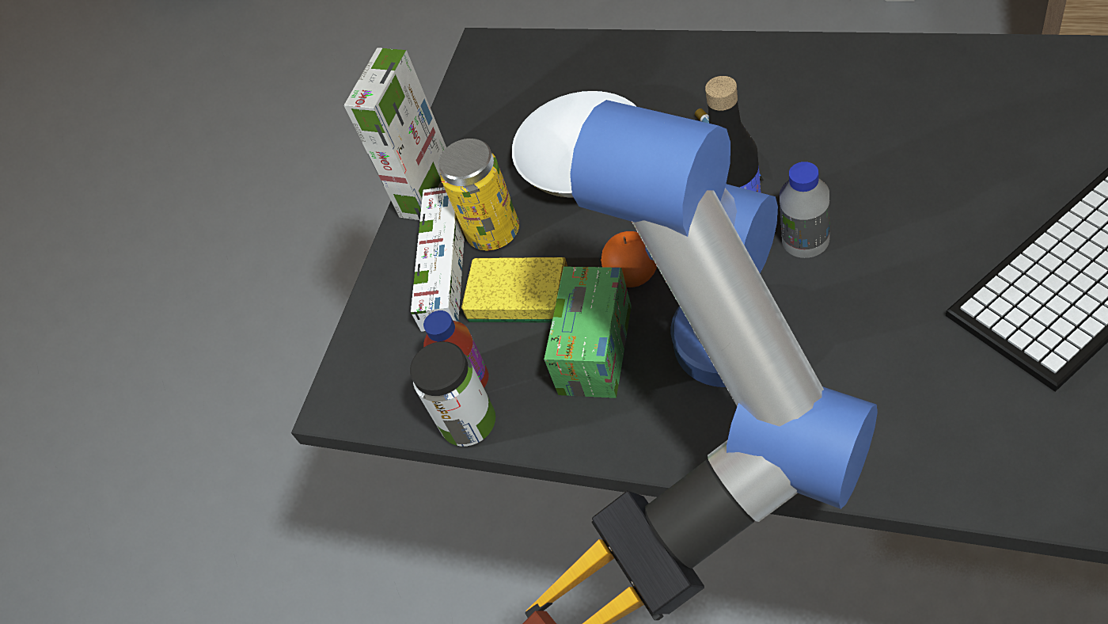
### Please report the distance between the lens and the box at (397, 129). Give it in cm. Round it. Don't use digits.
One hundred twenty-four centimetres.

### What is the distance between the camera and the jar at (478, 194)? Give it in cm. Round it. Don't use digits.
One hundred twenty-one centimetres.

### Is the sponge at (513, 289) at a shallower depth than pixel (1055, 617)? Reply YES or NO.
YES.

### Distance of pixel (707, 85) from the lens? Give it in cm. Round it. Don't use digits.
One hundred five centimetres.

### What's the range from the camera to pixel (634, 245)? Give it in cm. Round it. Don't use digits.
One hundred eighteen centimetres.

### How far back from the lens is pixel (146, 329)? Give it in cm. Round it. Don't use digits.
Two hundred sixty-four centimetres.

